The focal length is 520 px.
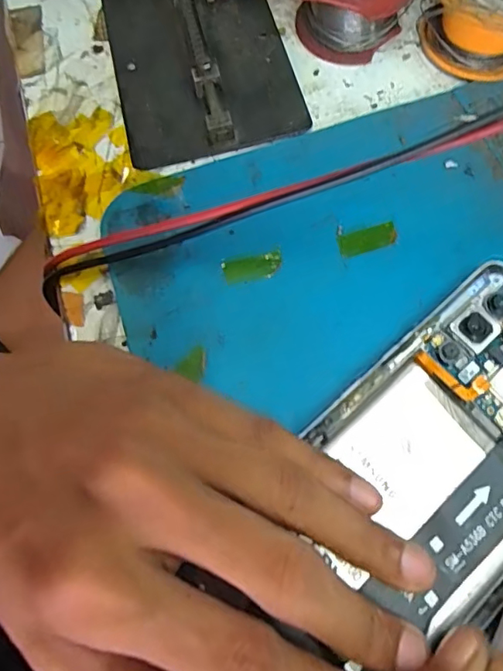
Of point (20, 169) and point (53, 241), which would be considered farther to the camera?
point (20, 169)

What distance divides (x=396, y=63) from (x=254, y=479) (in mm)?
197

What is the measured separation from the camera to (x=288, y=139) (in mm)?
214

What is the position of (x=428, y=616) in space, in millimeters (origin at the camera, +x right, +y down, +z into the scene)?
(51, 78, 155)

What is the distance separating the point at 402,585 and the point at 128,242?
0.458ft

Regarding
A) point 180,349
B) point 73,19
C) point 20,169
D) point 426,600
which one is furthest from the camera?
point 20,169

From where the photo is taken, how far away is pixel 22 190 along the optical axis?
1281mm

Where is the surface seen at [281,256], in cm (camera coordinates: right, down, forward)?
(1.2, -3.1, 19.4)

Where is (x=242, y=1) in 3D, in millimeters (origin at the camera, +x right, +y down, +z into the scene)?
(-4, -167, 240)

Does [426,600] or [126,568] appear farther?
[426,600]

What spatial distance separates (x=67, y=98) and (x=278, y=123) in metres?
0.099

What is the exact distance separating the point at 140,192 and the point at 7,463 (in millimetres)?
115

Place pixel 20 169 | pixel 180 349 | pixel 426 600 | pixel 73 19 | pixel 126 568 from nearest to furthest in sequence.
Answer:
pixel 126 568
pixel 426 600
pixel 180 349
pixel 73 19
pixel 20 169

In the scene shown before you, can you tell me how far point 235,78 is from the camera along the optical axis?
22.2cm

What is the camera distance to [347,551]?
14.6cm

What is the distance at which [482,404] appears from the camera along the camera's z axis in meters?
0.172

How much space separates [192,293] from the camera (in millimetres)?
194

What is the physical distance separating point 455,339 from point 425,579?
2.95 inches

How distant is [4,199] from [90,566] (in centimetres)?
138.0

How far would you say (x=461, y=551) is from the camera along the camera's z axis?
0.517 feet

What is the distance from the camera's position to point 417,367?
0.573 feet

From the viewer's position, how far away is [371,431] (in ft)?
0.557

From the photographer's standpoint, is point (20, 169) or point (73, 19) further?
point (20, 169)
